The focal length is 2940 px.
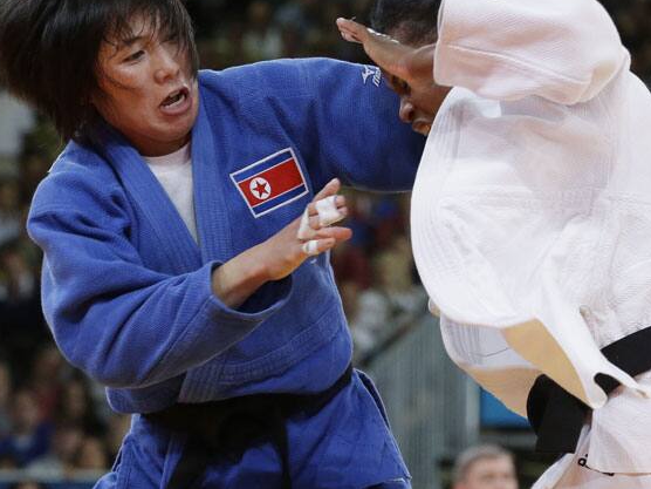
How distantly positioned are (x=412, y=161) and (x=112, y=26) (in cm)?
70

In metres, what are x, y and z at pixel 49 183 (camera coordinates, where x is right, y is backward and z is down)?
(-0.51, -5.45, -0.11)

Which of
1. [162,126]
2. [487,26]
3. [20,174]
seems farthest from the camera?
[20,174]

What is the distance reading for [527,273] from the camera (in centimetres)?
452

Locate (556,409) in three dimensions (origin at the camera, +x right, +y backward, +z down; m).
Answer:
(0.38, -4.88, 0.27)

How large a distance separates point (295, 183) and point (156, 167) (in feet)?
0.91

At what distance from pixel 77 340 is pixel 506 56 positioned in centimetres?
102

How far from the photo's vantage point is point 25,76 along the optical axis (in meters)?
5.52

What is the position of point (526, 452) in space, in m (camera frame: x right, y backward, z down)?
(1.12, -16.48, 1.16)

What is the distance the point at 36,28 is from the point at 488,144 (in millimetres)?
1104

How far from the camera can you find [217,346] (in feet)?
16.5

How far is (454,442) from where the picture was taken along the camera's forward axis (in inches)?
661

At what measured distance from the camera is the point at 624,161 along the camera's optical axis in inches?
185

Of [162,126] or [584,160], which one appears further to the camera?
[162,126]

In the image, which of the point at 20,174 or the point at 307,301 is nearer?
the point at 307,301

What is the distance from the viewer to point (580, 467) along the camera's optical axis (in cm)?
482

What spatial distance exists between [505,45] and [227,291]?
2.37ft

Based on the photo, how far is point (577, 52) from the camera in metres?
4.48

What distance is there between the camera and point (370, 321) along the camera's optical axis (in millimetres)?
18145

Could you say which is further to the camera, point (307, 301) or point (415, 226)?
point (307, 301)

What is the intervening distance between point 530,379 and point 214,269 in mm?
591

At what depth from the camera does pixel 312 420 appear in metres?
5.67

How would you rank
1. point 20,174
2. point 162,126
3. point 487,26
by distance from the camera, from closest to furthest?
point 487,26, point 162,126, point 20,174
